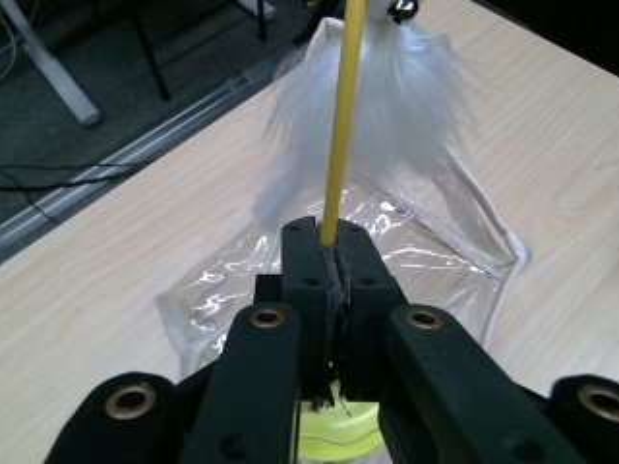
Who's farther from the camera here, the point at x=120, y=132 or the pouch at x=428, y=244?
Farther: the point at x=120, y=132

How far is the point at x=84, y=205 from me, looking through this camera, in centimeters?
That's 120.1 cm.

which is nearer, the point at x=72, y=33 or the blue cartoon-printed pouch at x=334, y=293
I don't see a blue cartoon-printed pouch.

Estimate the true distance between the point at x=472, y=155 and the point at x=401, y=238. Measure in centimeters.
Roughly 13.9 cm in a straight line.

